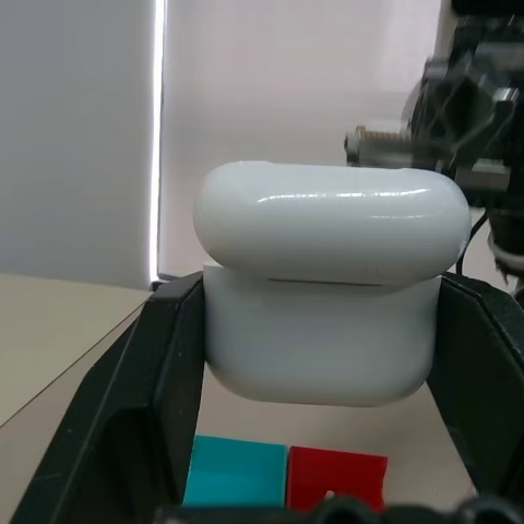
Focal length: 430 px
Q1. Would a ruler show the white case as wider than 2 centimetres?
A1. Yes.

